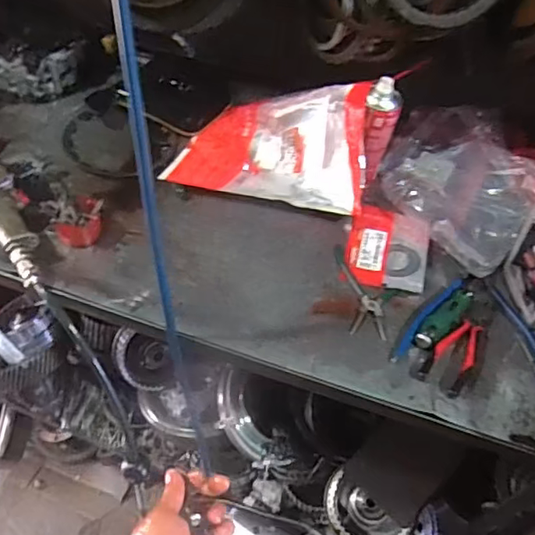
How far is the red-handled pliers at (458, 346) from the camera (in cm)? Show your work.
Edges: (490, 307), (442, 391)
Actual size parallel to the image plane: about 12.9 cm
Size in pixels = sqrt((490 - 442)^2 + (391 - 307)^2) = 97 px
Focal length: about 570 px
Distance = focal length * actual size / size in pixels = 570 * 12.9 / 97 = 75.8 cm
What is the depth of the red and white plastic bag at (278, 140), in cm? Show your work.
Edges: (161, 173), (363, 188)
Actual size parallel to the image plane: about 33.2 cm
Size in pixels = sqrt((363 - 161)^2 + (188 - 173)^2) = 203 px
Distance = focal length * actual size / size in pixels = 570 * 33.2 / 203 = 93.2 cm
